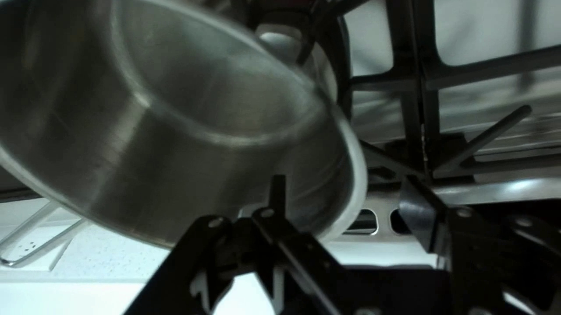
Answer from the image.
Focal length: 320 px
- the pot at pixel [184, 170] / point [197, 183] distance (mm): 14
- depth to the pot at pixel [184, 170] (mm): 238
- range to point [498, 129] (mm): 225
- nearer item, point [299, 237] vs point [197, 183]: point [299, 237]
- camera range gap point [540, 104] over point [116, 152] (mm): 41
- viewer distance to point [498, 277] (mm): 85
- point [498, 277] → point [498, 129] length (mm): 177
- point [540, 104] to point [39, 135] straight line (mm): 351
